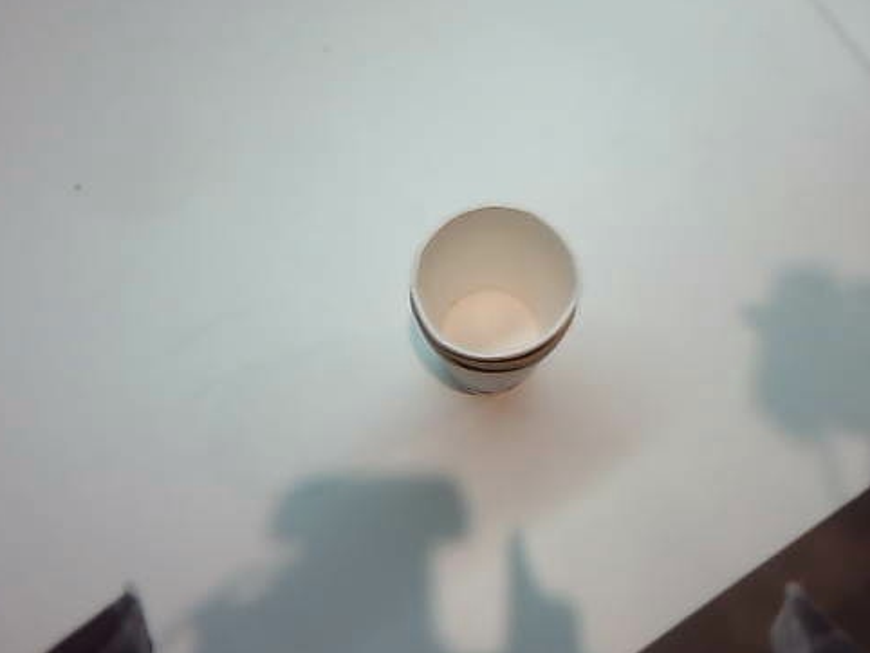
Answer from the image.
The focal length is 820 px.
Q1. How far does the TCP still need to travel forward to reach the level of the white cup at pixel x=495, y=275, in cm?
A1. 31.0 cm more.

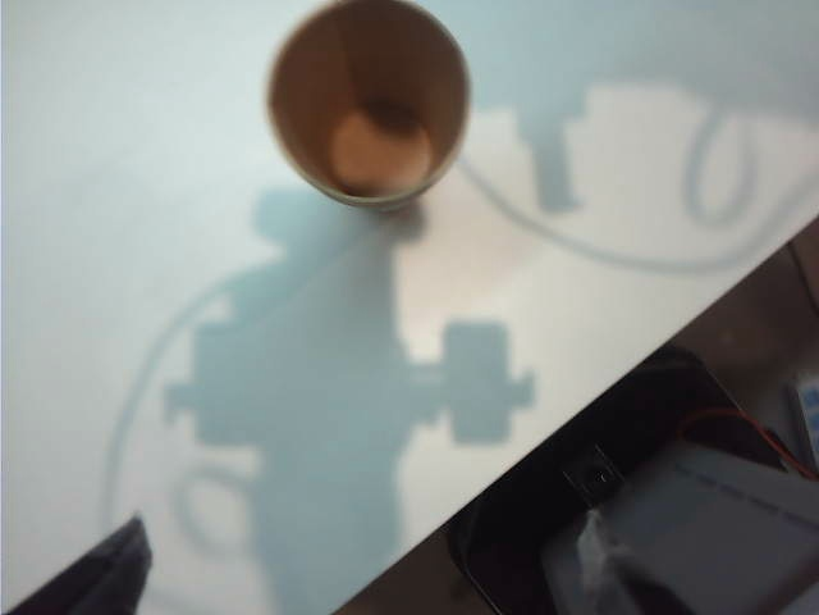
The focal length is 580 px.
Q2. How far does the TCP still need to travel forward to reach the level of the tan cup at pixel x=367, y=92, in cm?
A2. 23.2 cm more.

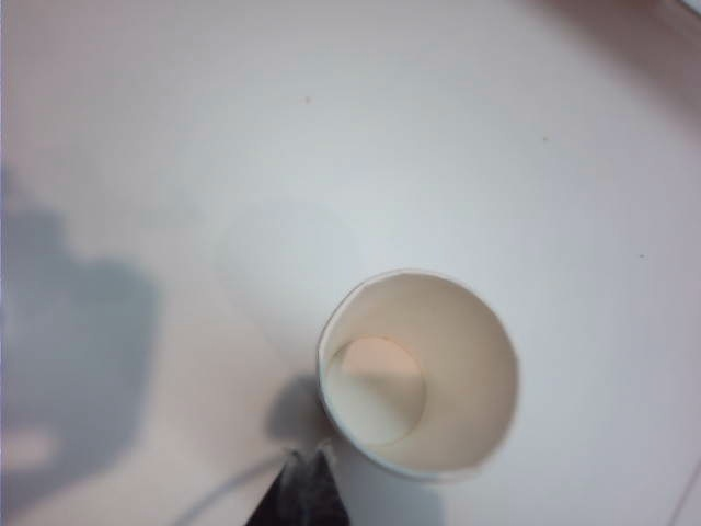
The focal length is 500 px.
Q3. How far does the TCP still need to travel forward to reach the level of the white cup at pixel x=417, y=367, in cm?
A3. 13.7 cm more.

